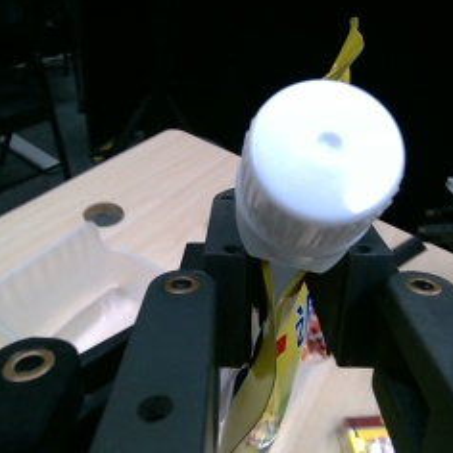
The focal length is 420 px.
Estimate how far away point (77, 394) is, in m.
0.060
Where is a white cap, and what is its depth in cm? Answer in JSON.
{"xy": [321, 171], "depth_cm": 6.5}
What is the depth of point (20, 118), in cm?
109.3
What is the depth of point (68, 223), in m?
0.505
